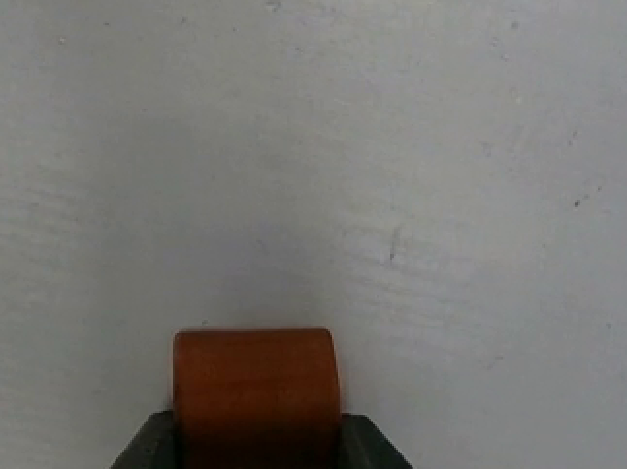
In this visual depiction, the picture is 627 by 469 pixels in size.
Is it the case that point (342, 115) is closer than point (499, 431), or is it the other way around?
point (342, 115)

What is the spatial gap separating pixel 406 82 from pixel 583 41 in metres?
0.030

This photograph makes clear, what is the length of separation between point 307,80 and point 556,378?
3.04 inches

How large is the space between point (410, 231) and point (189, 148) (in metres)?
0.042

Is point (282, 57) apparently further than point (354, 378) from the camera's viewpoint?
No

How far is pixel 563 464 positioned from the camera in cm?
16.0

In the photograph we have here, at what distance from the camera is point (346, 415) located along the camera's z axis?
0.141m

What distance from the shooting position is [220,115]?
0.419 ft

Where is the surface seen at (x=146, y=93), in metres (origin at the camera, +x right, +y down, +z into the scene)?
(-0.027, -0.022, 0.125)

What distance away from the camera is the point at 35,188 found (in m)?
0.127

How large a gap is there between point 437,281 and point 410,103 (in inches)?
1.31

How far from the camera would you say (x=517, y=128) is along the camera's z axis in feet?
0.442

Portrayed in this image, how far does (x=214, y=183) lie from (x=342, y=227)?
24 millimetres

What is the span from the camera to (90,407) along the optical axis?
14.2 cm

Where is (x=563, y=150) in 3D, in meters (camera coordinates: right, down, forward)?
(0.043, -0.014, 0.137)

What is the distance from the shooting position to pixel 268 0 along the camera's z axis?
0.403 ft

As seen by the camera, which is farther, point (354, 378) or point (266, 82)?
point (354, 378)

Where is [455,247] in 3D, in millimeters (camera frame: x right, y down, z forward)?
(25, 3, 141)

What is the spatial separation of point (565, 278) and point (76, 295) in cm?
9.0

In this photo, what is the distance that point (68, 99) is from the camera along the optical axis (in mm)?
124

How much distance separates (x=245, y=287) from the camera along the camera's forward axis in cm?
13.8
